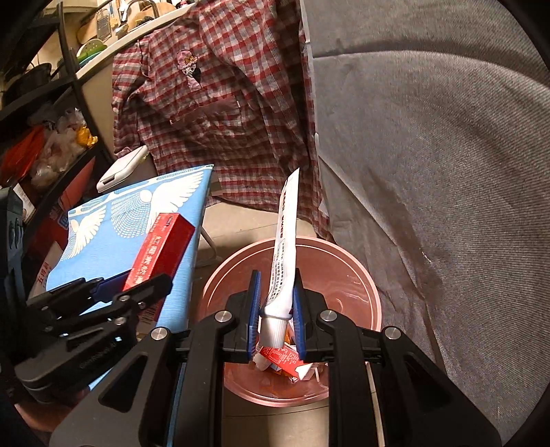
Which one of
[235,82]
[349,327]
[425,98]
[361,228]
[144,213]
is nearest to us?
[349,327]

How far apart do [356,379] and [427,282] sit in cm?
13.8

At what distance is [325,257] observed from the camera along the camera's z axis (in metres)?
0.324

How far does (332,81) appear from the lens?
0.233 meters

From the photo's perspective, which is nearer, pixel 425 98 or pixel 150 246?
pixel 425 98

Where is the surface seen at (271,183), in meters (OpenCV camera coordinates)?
(-0.011, -0.142, 0.695)

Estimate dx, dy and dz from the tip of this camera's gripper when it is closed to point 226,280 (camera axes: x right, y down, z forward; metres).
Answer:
(-0.078, 0.050, 0.194)

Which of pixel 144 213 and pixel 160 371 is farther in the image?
pixel 144 213

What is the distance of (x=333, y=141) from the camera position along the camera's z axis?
1.000 feet

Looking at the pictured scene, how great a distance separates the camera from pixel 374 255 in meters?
0.253

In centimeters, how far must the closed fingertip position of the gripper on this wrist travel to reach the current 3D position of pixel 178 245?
9.0

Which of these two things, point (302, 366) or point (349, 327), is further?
point (302, 366)

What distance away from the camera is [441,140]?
9.4 centimetres

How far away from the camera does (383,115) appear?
0.503 ft

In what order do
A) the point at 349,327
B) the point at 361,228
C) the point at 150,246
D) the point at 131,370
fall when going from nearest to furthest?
1. the point at 131,370
2. the point at 349,327
3. the point at 150,246
4. the point at 361,228

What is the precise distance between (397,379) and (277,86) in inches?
17.17

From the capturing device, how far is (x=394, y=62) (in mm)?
105

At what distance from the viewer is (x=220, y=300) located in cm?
31.1

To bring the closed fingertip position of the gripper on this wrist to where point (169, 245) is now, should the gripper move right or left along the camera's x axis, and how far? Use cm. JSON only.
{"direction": "left", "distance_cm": 8.5}

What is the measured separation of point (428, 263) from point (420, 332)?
75 mm

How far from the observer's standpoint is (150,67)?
0.488m

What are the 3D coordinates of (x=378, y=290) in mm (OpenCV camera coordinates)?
(139, 87, 251)

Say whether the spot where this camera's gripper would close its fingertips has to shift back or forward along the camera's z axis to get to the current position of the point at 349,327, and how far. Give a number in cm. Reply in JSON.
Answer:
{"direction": "back", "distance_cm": 6.0}

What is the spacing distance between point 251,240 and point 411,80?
665mm

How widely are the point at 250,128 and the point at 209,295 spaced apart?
45.0 centimetres

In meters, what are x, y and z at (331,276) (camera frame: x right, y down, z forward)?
(0.094, 0.084, 0.337)

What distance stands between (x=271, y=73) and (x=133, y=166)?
0.567m
